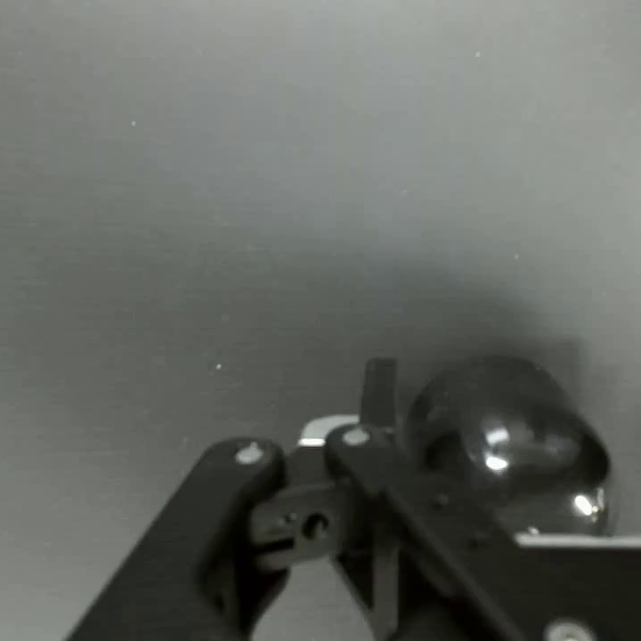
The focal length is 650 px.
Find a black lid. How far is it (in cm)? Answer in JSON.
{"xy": [505, 446], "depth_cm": 15.8}
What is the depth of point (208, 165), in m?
0.177
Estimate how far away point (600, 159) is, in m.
0.180
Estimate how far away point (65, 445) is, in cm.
19.4
